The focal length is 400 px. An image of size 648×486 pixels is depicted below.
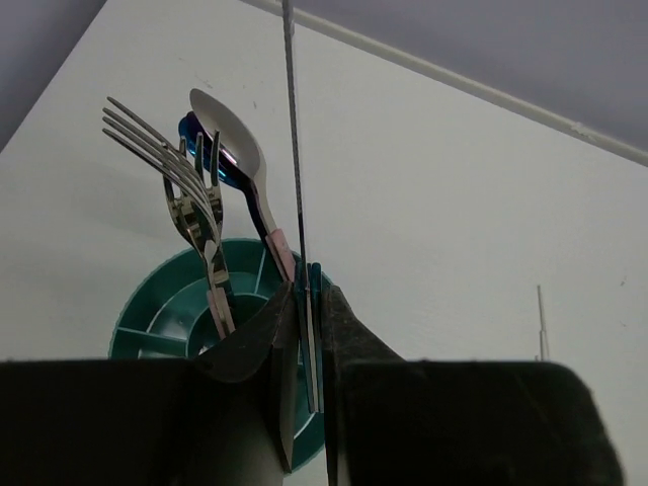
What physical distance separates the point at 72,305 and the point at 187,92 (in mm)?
231

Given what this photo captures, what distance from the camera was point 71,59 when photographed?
38.3 cm

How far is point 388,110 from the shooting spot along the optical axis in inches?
18.05

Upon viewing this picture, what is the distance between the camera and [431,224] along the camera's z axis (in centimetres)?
41.6

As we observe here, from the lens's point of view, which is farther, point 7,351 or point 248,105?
point 248,105

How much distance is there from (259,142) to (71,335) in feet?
0.780

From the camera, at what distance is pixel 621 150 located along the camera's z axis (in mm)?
547

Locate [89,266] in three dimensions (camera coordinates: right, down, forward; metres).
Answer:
(-0.193, 0.015, 0.320)

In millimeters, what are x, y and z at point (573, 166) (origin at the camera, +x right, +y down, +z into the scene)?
(316, -105, 502)

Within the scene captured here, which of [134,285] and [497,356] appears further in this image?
[497,356]

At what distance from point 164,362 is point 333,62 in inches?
19.22

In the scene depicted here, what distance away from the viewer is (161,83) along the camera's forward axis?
0.397 m

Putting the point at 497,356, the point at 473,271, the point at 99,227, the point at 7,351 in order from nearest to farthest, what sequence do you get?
the point at 7,351 → the point at 99,227 → the point at 497,356 → the point at 473,271

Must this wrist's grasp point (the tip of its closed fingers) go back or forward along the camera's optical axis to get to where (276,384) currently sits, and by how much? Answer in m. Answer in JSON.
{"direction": "back", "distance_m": 0.078}

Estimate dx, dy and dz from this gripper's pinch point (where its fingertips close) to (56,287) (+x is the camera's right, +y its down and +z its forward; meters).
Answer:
(-0.208, 0.014, 0.160)

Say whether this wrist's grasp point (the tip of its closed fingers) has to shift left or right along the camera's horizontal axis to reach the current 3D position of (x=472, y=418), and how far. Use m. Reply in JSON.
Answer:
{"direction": "right", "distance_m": 0.017}

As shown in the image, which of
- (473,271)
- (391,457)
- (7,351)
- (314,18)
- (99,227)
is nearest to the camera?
(391,457)

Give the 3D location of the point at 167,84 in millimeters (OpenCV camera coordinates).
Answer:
(-161, -166, 398)

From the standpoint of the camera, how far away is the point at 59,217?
12.92 inches

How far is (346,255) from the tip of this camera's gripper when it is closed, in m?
0.231

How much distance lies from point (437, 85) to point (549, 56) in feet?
0.446

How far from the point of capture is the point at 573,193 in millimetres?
485

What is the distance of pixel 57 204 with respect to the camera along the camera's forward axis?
0.331 m

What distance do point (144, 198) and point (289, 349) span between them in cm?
30.9

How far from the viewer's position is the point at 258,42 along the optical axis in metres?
0.448

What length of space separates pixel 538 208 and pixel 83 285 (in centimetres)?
47.3
